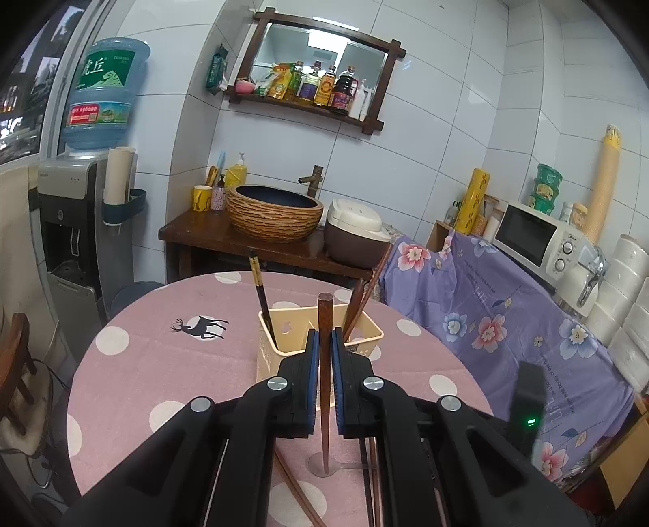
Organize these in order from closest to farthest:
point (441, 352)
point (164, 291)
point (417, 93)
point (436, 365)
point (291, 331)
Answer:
point (291, 331)
point (164, 291)
point (436, 365)
point (441, 352)
point (417, 93)

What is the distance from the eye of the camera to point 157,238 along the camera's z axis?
799 millimetres

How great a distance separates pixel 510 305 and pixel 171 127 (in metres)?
1.373

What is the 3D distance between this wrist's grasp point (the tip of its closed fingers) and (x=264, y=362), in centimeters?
17.1

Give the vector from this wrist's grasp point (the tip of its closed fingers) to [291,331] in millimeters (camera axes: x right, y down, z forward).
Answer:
(-43, 42, 181)

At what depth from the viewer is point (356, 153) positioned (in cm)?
113.3

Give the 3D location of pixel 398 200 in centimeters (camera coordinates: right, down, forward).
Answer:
(39.7, -38.9, 127.4)

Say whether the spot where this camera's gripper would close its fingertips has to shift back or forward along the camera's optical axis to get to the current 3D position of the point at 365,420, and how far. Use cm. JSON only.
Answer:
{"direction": "back", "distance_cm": 6.4}

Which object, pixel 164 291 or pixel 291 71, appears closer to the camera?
pixel 164 291

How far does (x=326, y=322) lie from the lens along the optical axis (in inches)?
4.55

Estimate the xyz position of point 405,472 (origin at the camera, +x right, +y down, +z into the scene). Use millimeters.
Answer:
(19, 47, 42)

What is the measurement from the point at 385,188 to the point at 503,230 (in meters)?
0.649

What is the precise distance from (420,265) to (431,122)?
832 mm

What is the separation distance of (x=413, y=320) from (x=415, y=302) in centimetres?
7.4

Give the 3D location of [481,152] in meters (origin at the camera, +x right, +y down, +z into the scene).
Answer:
(0.948, -0.727, 1.169)

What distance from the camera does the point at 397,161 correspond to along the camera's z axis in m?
1.173

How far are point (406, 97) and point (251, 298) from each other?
3.982ft

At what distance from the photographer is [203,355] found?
0.367 meters

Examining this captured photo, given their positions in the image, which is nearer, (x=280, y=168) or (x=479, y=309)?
(x=479, y=309)

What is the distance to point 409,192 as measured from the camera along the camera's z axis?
125.7 centimetres

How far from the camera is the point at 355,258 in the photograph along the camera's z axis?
851 mm

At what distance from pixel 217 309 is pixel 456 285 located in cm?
102.1

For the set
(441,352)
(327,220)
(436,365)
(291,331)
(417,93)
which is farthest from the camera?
(417,93)

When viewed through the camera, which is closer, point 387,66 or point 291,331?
point 291,331

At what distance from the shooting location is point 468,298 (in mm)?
975

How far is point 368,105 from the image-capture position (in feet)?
3.283

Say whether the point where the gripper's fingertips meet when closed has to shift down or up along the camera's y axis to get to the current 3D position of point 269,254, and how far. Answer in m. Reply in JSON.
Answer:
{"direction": "up", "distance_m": 0.093}
